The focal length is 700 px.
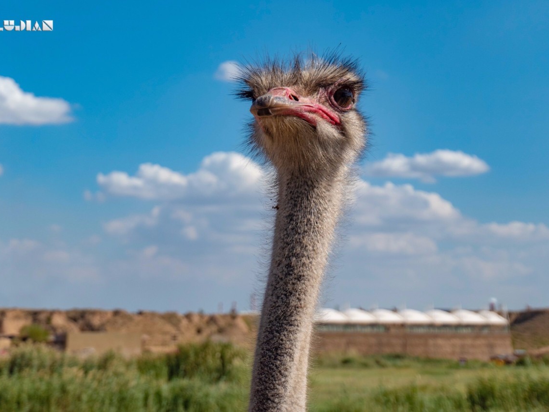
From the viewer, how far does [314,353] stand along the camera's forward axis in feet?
8.60

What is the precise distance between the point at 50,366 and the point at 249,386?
993 cm

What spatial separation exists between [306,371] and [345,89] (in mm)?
1157

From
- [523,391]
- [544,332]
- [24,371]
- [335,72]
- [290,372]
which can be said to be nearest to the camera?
[290,372]

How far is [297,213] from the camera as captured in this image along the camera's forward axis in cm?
260

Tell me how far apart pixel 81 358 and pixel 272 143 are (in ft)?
38.1

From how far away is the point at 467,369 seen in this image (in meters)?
22.8

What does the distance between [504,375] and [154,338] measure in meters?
32.3

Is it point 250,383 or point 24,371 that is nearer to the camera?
point 250,383

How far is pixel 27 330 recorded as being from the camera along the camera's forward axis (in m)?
36.6

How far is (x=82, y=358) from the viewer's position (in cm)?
1380

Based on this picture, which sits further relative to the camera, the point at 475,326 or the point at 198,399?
the point at 475,326

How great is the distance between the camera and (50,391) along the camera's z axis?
329 inches

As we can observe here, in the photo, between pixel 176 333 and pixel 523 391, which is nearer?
pixel 523 391

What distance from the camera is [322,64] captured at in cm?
291

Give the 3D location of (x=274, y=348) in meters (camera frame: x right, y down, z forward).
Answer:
(0.00, 0.48, 2.34)

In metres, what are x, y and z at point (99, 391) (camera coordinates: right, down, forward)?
(-2.18, 2.31, 8.69)

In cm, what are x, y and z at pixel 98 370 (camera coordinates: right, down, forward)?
(-304, 284, 1209)

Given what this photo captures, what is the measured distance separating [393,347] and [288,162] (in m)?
30.8

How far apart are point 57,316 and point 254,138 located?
52.2 m

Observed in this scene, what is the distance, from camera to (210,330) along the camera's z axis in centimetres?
5058

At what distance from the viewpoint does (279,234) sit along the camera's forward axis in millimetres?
2590

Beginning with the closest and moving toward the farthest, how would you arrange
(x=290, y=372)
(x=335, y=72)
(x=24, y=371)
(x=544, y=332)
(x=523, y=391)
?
(x=290, y=372) < (x=335, y=72) < (x=523, y=391) < (x=24, y=371) < (x=544, y=332)
